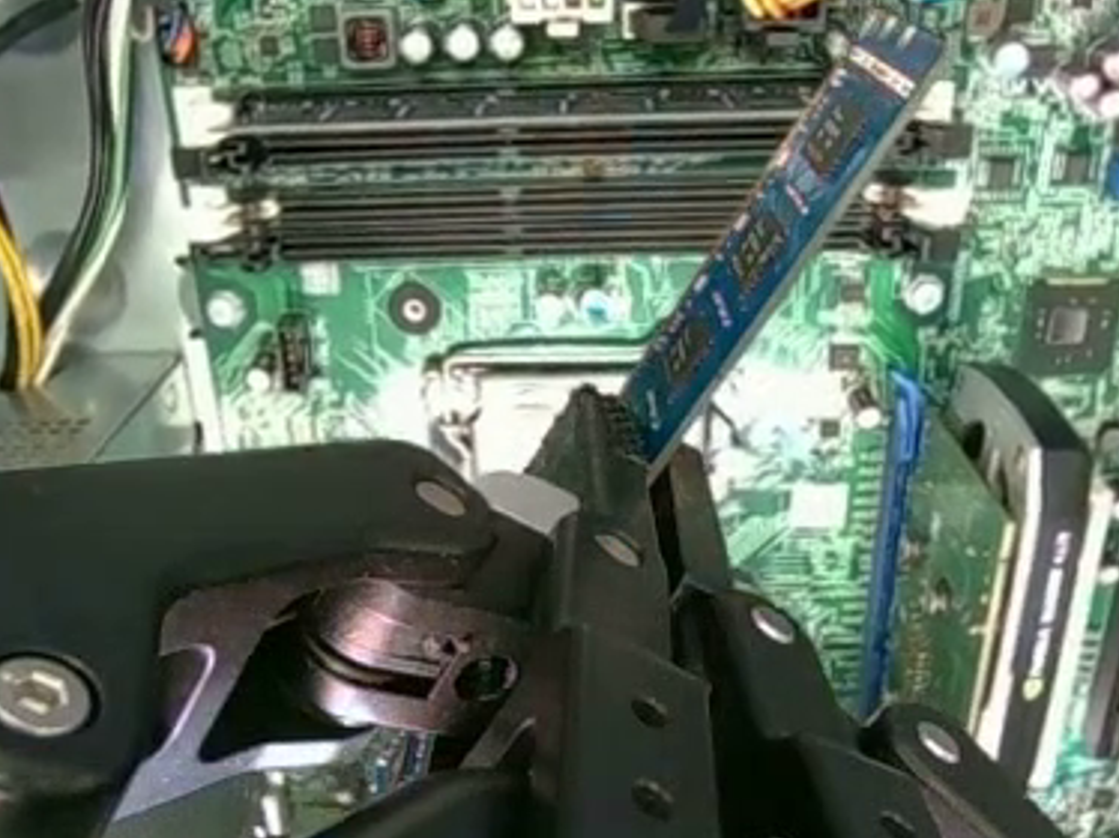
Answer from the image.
(1) So how long's the ram?
1. 2.4 inches
2. 3.5 inches
Solution: 1. 2.4 inches
(2) What's the z-distance of the ram from the camera?
1. 2.2 inches
2. 3.6 inches
3. 5.9 inches
4. 9.7 inches
Solution: 3. 5.9 inches
